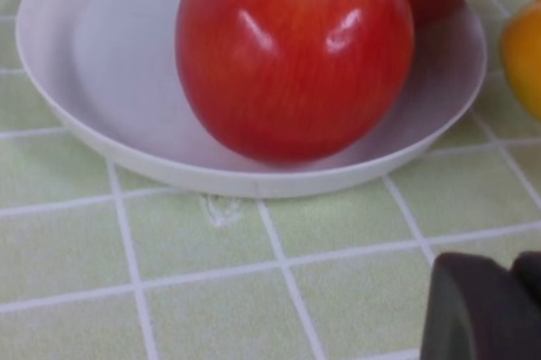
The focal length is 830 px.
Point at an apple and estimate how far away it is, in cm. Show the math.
Location: (296, 24)
Endpoints: (178, 70), (409, 7)
Apparent size = √((409 − 178)² + (70 − 7)²) = 239 px
Physical size ≈ 7.8 cm
Depth = focal length × physical size / apparent size = 830 × 7.8 / 239 = 27.1 cm
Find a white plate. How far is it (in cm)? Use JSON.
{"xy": [95, 17], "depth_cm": 36.6}
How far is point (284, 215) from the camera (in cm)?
28.6
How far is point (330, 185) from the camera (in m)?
0.281
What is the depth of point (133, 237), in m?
0.278
